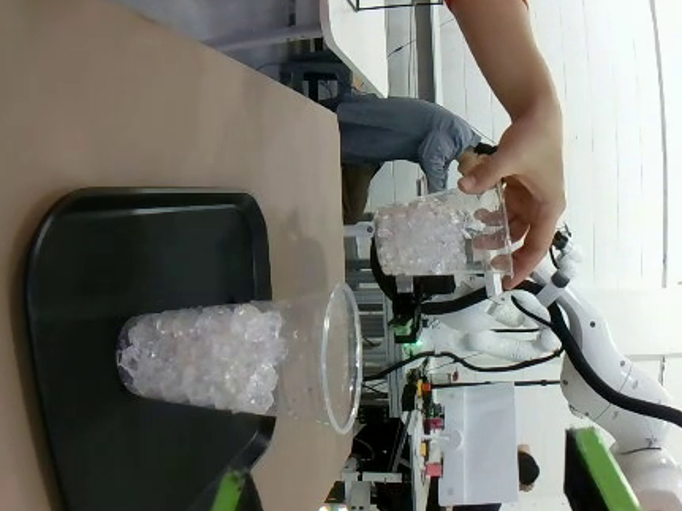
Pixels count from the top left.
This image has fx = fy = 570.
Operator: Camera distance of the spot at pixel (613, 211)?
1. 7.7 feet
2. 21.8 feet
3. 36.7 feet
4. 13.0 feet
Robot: 4.
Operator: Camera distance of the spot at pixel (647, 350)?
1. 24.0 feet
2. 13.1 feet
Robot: 2.
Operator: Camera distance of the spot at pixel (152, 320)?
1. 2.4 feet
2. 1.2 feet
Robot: 2.
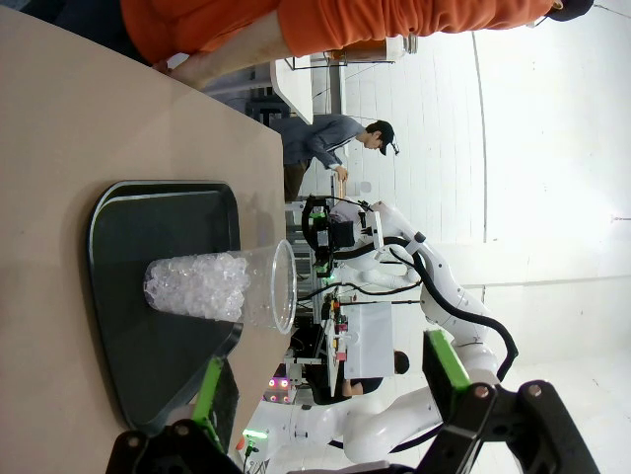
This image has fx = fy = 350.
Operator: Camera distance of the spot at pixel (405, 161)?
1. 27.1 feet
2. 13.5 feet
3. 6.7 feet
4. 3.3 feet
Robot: 2.
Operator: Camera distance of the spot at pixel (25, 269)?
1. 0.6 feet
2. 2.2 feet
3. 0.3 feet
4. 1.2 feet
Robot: 1.
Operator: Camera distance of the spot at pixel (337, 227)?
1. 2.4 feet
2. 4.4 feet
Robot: 1.
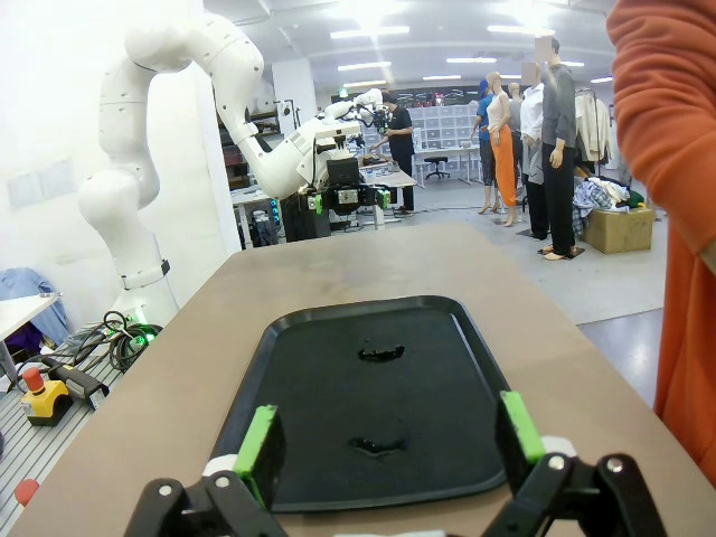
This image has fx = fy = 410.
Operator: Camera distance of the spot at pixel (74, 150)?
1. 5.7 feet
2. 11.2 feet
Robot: 1.
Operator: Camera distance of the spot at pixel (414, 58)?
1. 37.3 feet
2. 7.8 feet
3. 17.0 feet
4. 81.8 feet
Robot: 3.
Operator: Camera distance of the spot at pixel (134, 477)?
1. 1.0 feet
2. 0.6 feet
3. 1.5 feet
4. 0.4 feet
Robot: 1.
